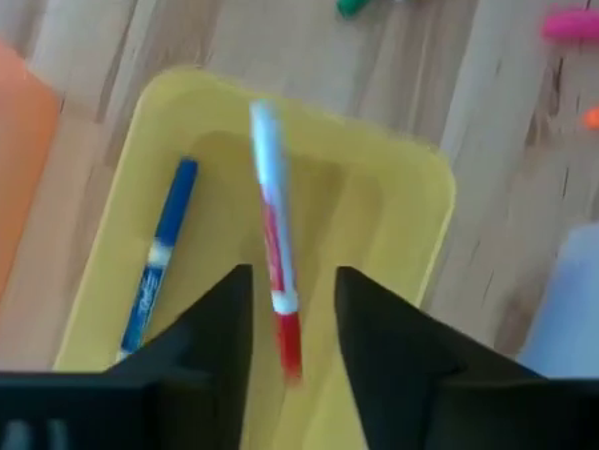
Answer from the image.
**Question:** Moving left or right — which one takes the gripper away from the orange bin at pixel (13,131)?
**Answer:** right

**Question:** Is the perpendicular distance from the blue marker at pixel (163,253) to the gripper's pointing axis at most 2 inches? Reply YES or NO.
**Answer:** NO

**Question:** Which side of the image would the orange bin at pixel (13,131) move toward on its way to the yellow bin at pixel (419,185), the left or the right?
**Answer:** right

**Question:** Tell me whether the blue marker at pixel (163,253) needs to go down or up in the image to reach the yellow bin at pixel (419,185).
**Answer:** up

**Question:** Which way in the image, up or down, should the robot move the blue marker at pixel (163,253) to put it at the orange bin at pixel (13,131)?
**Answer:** up

